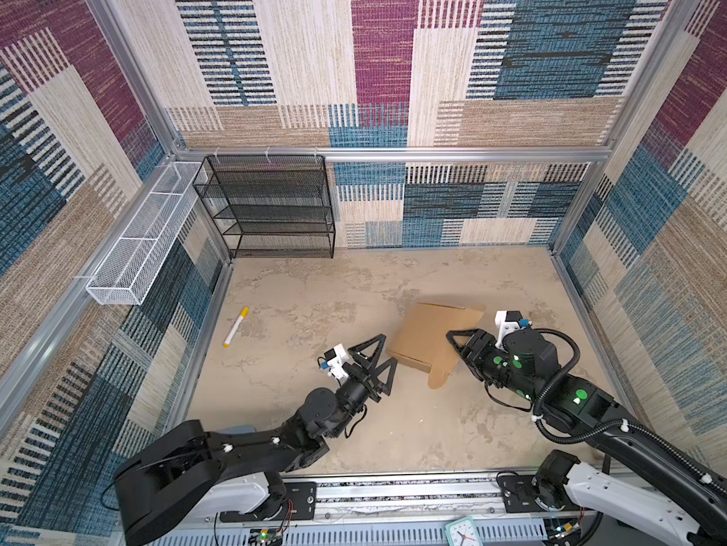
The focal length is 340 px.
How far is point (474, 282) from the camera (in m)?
1.151
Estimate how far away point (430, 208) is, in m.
1.163
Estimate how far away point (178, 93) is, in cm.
84.8
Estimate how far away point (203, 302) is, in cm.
111.4
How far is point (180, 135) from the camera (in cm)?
92.9
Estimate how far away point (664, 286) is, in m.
0.815
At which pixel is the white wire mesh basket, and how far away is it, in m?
(129, 271), 0.718 m
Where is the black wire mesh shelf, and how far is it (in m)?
(265, 205), 1.126 m
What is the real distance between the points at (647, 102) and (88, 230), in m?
1.302
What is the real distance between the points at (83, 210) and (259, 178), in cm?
46.9
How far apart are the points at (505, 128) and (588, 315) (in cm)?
64.3
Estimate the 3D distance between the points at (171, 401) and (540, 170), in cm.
125.1
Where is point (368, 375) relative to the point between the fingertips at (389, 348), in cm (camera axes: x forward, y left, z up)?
-8.6, 4.1, -3.6
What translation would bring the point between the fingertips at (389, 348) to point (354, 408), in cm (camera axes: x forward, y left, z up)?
-7.8, 6.9, -10.2
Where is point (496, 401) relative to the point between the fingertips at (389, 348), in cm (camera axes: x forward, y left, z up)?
-12.2, -19.1, -7.2
